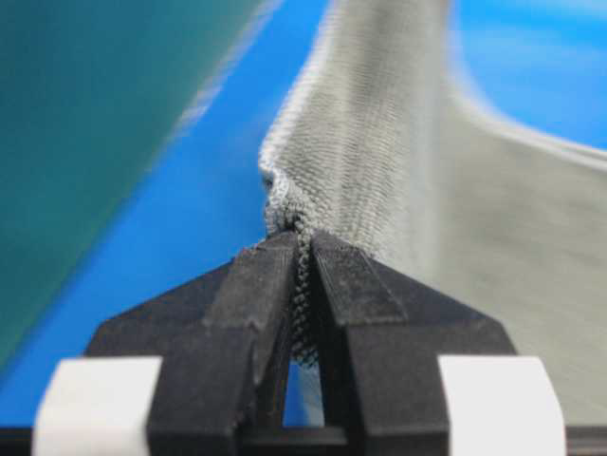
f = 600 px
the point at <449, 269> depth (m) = 0.286
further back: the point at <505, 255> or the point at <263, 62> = point at <263, 62>
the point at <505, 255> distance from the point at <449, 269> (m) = 0.029
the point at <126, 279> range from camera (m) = 0.314
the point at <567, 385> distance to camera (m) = 0.257
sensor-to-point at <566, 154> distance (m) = 0.320
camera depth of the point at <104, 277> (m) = 0.316
